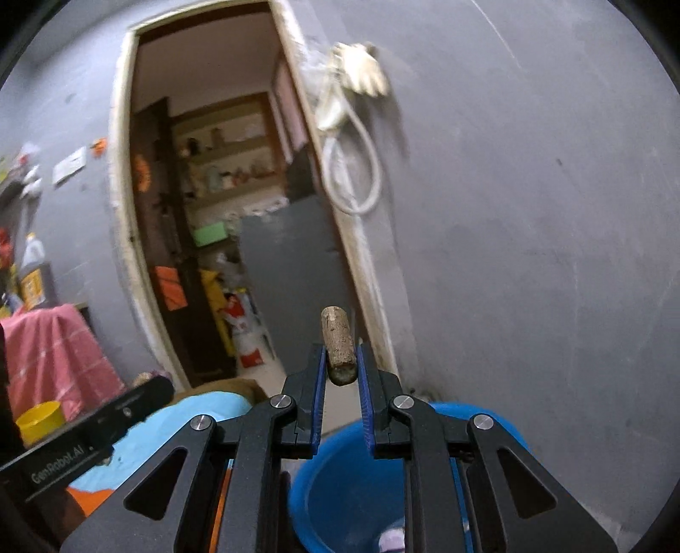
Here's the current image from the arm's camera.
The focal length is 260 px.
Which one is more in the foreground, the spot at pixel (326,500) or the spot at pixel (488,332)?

The spot at pixel (326,500).

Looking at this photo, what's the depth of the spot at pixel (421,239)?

Approximately 68.8cm.

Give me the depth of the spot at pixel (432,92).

Approximately 42.8cm.

